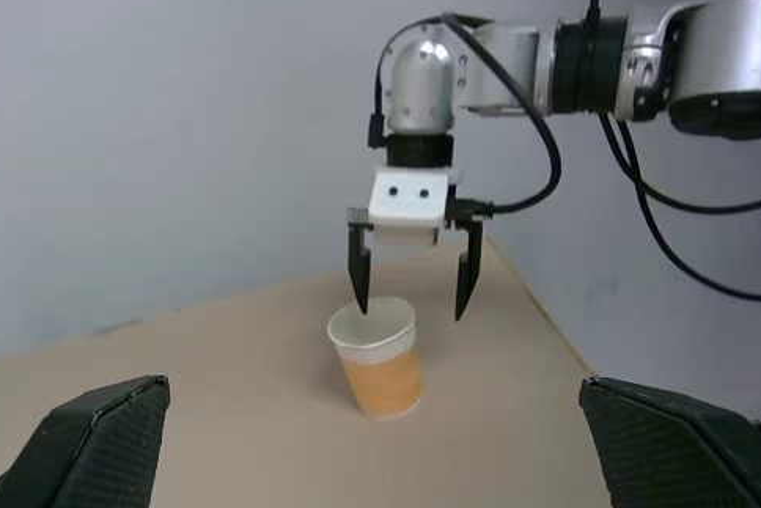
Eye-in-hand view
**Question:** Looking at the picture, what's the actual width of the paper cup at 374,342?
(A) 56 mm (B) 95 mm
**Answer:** A

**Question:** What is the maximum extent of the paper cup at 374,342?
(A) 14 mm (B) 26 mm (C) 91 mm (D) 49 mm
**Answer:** C

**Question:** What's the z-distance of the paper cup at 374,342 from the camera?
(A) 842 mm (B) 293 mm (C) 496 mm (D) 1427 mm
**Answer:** C

